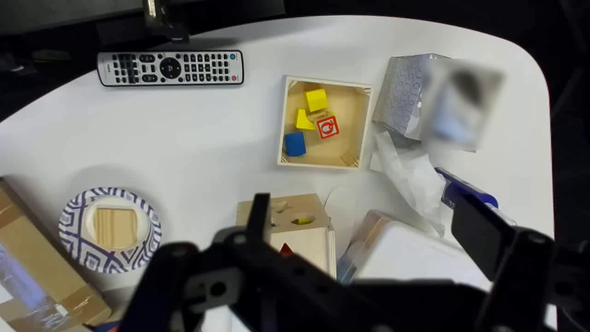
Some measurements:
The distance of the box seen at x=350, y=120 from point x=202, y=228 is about 0.315 metres.
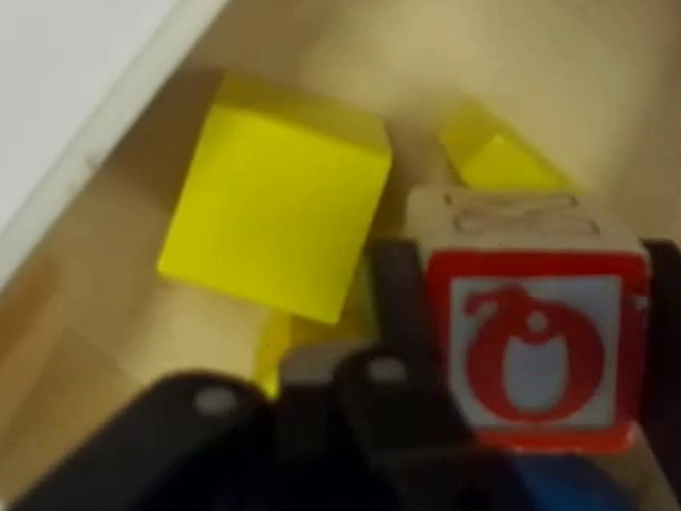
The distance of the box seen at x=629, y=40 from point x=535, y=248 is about 0.070 metres.
